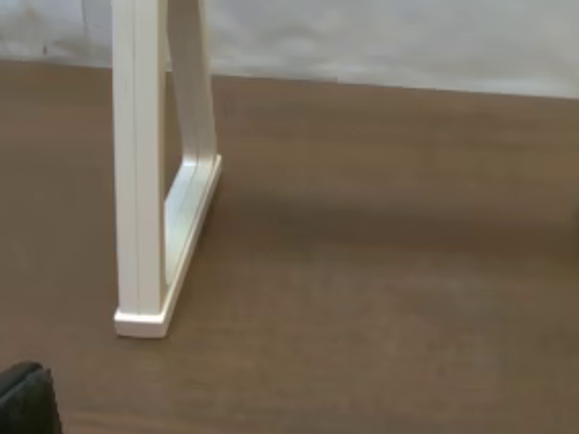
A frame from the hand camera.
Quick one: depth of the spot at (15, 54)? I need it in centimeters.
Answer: The depth is 63.4 centimeters.
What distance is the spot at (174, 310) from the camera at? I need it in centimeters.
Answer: About 36.6 centimeters.
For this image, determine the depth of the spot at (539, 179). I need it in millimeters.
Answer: The depth is 484 millimeters.
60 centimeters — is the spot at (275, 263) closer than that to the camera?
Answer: yes
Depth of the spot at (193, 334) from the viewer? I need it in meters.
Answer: Roughly 0.350 meters from the viewpoint.
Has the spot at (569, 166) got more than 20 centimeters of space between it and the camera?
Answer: yes
